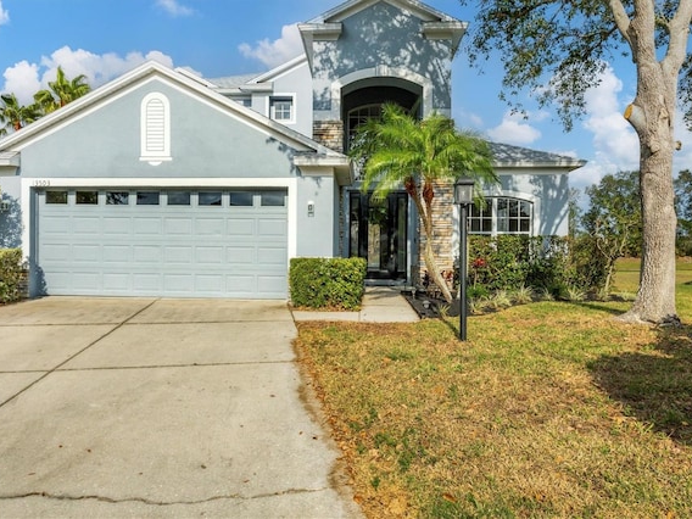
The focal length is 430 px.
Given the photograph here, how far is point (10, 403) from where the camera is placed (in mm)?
4163

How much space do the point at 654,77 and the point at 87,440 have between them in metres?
9.49

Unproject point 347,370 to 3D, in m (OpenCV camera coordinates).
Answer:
(0.02, 1.31, 5.10)

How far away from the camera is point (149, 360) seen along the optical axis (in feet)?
18.2

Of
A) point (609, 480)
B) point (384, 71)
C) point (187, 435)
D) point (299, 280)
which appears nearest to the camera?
point (609, 480)

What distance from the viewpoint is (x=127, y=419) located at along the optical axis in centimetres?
385

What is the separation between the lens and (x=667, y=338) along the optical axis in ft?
21.5

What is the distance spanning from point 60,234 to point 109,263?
4.29 ft

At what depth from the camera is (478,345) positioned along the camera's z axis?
6179 mm

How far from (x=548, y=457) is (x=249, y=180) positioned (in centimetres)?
795

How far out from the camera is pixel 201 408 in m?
4.10

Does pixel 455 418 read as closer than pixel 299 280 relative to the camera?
Yes

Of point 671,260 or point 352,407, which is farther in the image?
point 671,260

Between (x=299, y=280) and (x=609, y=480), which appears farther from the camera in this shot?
(x=299, y=280)

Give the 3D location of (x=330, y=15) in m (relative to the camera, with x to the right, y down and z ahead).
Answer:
(-0.42, -6.76, 12.01)

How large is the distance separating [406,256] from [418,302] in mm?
3656

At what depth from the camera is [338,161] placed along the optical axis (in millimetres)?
9295

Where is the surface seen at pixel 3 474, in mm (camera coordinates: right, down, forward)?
(-2395, 1501, 2987)

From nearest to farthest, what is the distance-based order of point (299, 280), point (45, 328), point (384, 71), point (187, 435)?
1. point (187, 435)
2. point (45, 328)
3. point (299, 280)
4. point (384, 71)

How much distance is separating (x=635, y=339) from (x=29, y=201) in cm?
1204

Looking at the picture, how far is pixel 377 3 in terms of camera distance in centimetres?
1218

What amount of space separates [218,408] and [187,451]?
78cm

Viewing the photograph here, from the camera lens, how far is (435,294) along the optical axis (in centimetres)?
1071
